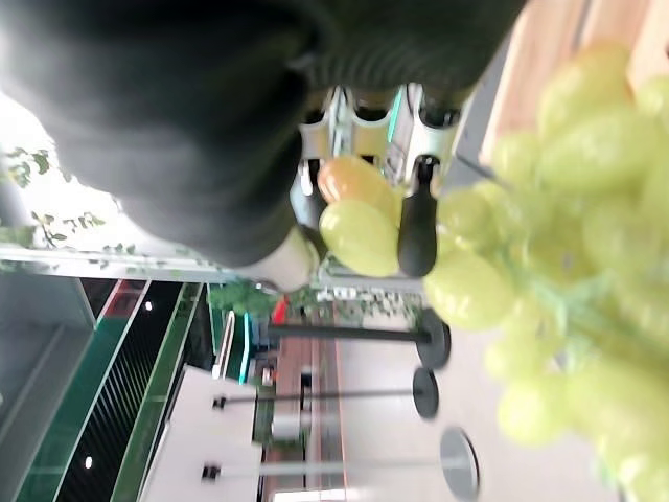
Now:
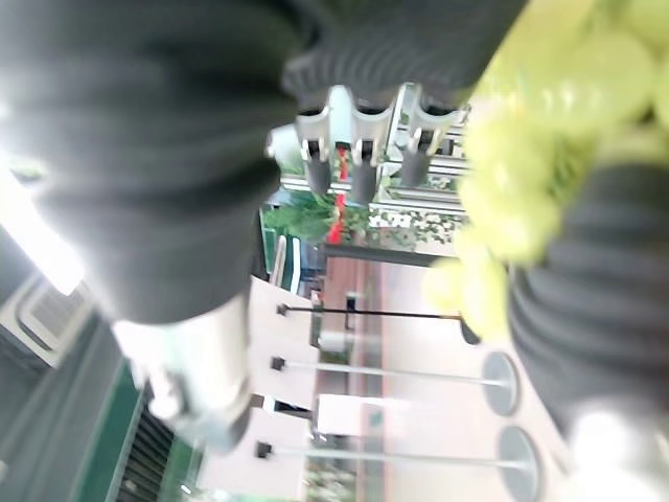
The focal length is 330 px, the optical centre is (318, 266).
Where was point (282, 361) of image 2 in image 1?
[218, 468]
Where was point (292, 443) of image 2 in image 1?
out of view
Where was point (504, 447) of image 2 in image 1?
out of view
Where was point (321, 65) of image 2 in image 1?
on the gripper
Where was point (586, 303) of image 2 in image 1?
out of view
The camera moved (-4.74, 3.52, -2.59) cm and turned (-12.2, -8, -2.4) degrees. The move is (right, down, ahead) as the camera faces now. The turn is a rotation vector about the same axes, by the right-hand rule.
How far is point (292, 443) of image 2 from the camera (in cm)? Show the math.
In image 1: out of view, so can't triangulate
Depth by eye ≈ 99.3 cm
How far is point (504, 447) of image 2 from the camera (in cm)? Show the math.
In image 1: out of view, so can't triangulate
Depth by eye ≈ 146.2 cm
